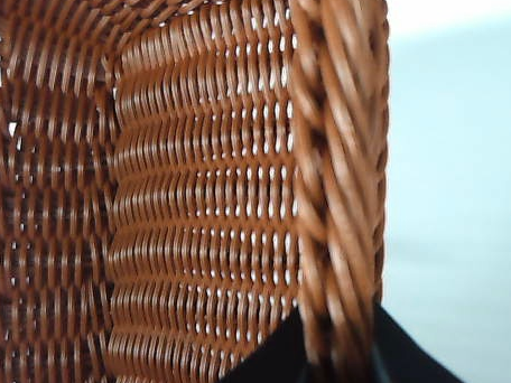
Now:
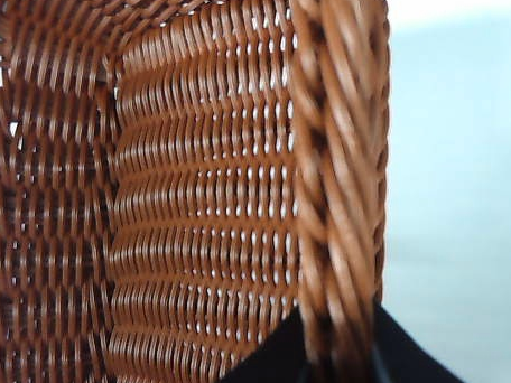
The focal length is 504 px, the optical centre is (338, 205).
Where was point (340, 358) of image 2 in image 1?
on the gripper
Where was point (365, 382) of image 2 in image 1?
on the gripper
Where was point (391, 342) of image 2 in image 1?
on the gripper
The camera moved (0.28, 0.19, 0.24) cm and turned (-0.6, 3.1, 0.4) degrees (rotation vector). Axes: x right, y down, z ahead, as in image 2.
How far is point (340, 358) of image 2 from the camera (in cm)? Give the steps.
Match in image 1: it moves with the camera, so can't triangulate
Depth by eye ~ 9.7 cm
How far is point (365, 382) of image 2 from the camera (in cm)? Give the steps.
Match in image 1: it moves with the camera, so can't triangulate
Depth by eye ~ 9.4 cm
